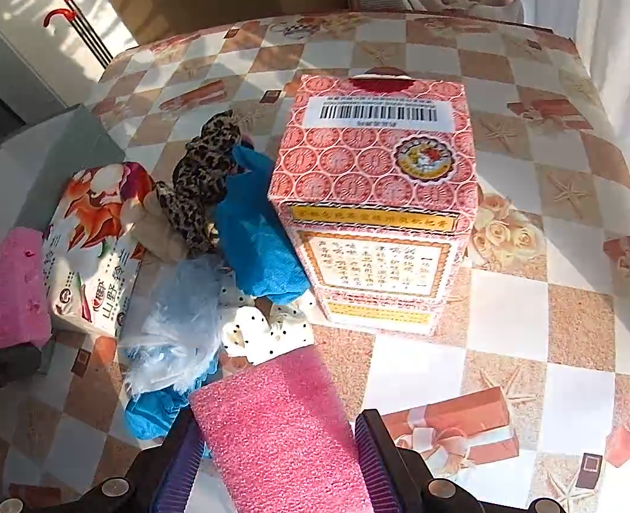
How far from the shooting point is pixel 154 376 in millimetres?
187

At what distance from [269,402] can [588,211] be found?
325 millimetres

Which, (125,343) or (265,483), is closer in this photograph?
(265,483)

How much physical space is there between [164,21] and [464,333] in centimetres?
102.2

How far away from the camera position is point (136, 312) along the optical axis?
11.76 inches

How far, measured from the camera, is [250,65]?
1.467 feet

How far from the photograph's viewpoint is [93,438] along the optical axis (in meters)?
0.246

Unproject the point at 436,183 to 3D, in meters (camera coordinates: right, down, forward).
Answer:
(0.043, -0.027, 0.125)

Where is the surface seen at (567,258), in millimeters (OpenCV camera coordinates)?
(209, -8, 255)

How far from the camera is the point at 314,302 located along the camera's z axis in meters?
0.274

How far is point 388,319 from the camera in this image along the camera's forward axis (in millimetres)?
232

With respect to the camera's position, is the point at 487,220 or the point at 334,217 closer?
the point at 334,217

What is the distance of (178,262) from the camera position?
27.1cm

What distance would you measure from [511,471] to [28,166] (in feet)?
2.195

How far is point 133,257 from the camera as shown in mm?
305

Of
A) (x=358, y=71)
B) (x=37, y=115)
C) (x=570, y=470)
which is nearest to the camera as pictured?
(x=570, y=470)

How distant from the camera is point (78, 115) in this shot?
0.325 meters

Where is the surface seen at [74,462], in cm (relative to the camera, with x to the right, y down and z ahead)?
(-20.9, 17.2, 23.4)

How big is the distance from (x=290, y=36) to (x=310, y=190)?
17.32 inches

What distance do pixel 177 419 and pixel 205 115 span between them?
39.1cm

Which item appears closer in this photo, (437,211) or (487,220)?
(437,211)

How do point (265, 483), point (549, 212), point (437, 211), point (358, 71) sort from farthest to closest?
point (358, 71)
point (549, 212)
point (437, 211)
point (265, 483)
